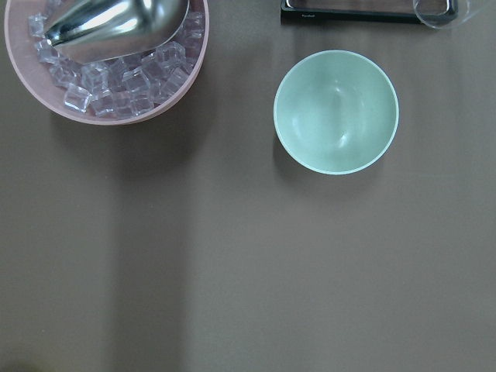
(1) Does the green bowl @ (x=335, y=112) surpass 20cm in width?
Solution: No
